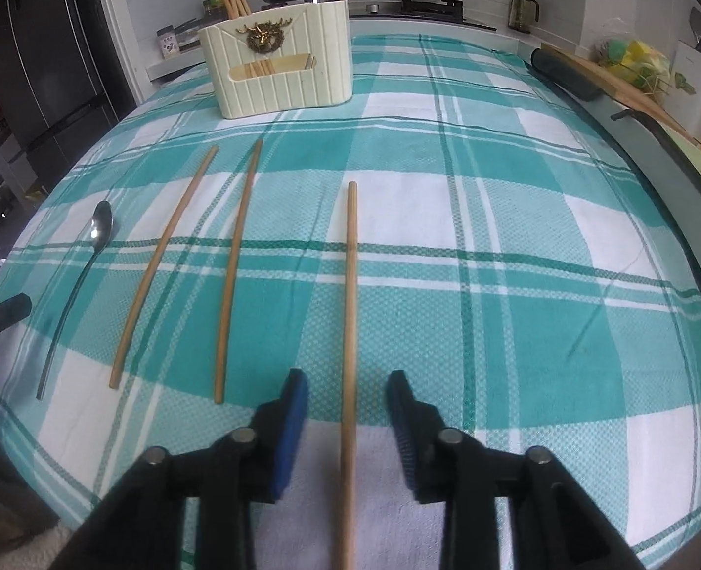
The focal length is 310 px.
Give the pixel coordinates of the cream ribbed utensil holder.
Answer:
[279,73]

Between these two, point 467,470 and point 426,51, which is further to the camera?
point 426,51

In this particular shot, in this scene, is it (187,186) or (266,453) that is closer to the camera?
(266,453)

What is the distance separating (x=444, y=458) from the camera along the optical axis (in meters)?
0.069

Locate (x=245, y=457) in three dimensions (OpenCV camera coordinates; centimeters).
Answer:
(-2.7, 4.4, 6.6)

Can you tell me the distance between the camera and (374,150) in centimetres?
23.1

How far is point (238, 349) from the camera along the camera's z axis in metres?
0.139

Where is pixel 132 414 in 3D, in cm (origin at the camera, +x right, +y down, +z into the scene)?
(-11.4, 6.6, 11.7)

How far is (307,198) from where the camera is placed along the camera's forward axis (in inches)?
7.84

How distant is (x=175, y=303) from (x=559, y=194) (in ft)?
0.937

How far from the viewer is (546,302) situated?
0.468ft

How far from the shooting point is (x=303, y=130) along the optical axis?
0.263 m

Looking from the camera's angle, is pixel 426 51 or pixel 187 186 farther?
pixel 426 51

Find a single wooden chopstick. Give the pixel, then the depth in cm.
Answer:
[350,330], 14.2 cm

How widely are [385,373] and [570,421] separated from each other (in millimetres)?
95

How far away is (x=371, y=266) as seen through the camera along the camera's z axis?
6.43 inches

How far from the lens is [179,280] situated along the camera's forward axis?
0.166 m

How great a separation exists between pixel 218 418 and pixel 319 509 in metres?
0.060

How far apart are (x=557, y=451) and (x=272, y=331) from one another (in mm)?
149
